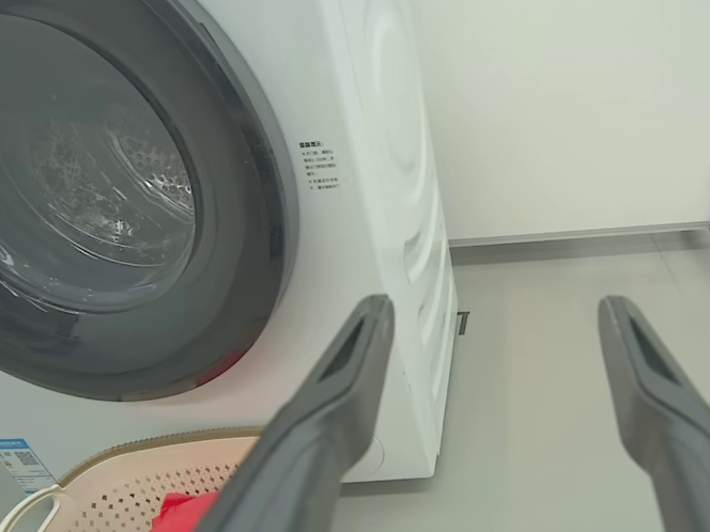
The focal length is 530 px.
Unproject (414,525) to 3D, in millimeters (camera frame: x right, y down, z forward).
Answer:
(67, 312, 611)

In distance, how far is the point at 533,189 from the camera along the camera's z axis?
1.076 m

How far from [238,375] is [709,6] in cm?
98.9

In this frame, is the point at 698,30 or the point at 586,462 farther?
the point at 698,30

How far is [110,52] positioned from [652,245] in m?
1.076

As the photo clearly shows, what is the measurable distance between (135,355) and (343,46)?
1.157ft

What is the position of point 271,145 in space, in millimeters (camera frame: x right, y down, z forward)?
(-68, -99, 473)

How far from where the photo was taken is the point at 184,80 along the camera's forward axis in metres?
0.445

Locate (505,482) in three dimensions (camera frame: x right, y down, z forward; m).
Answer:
(0.184, 0.275, 0.626)

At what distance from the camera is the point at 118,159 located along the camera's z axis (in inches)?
21.47

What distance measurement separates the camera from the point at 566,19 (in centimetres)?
93.3

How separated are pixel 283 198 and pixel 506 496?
433mm

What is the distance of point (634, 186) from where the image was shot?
1.017m

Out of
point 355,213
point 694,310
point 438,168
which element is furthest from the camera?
point 438,168

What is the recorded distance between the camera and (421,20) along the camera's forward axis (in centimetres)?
100.1

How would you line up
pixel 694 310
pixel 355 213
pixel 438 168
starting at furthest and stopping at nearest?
pixel 438 168, pixel 694 310, pixel 355 213

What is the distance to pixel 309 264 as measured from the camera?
53.7 centimetres

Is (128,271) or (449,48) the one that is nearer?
(128,271)

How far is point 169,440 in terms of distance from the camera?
2.143ft

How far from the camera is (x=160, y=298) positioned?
55.5 centimetres

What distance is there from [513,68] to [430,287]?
51.6 centimetres

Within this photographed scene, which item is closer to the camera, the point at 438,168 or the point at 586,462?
the point at 586,462

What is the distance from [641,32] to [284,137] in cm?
78.0
